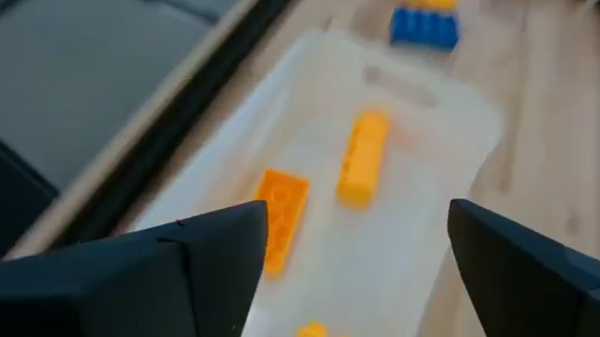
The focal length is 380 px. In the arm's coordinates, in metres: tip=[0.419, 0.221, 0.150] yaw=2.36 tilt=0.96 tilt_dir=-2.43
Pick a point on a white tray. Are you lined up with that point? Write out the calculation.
White tray: pixel (353, 286)
Going straight down, the gripper lands at: (317, 318)
Offset right in the image ≈ 0.023 m
Offset up in the image ≈ 0.020 m
Image right, in the arm's axes = (cos(yaw), sin(yaw)) = (cos(2.36), sin(2.36)) = (-0.710, 0.704)
Image up, in the arm's axes = (-sin(yaw), cos(yaw)) = (-0.704, -0.710)
Move = offset right * image right + offset up * image up = 0.023 * (-0.710, 0.704) + 0.020 * (-0.704, -0.710) = (-0.030, 0.002) m
Target = tip + move = (0.419, 0.221) + (-0.030, 0.002) = (0.389, 0.223) m
Distance to move = sqrt((-0.030)^2 + 0.002^2) = 0.030 m
Lined up (within 0.02 m)? 0.030 >= 0.02, so no
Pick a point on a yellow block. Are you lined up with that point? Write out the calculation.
Yellow block: pixel (356, 185)
Going straight down, the gripper lands at: (317, 318)
Offset right in the image ≈ 0.024 m
Offset up in the image ≈ 0.080 m
Image right, in the arm's axes = (cos(yaw), sin(yaw)) = (cos(2.36), sin(2.36)) = (-0.710, 0.704)
Image up, in the arm's axes = (-sin(yaw), cos(yaw)) = (-0.704, -0.710)
Move = offset right * image right + offset up * image up = 0.024 * (-0.710, 0.704) + 0.080 * (-0.704, -0.710) = (-0.073, -0.040) m
Target = tip + move = (0.419, 0.221) + (-0.073, -0.040) = (0.346, 0.181) m
Distance to move = sqrt((-0.073)^2 + (-0.040)^2) = 0.083 m
Lined up (within 0.02 m)? 0.083 >= 0.02, so no
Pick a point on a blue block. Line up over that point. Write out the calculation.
Blue block: pixel (426, 28)
Going straight down, the gripper lands at: (317, 318)
Offset right in the image ≈ 0.101 m
Offset up in the image ≈ 0.263 m
Image right, in the arm's axes = (cos(yaw), sin(yaw)) = (cos(2.36), sin(2.36)) = (-0.710, 0.704)
Image up, in the arm's axes = (-sin(yaw), cos(yaw)) = (-0.704, -0.710)
Move = offset right * image right + offset up * image up = 0.101 * (-0.710, 0.704) + 0.263 * (-0.704, -0.710) = (-0.257, -0.116) m
Target = tip + move = (0.419, 0.221) + (-0.257, -0.116) = (0.162, 0.105) m
Distance to move = sqrt((-0.257)^2 + (-0.116)^2) = 0.282 m
Already lined up (within 0.02 m)? 0.282 >= 0.02, so no
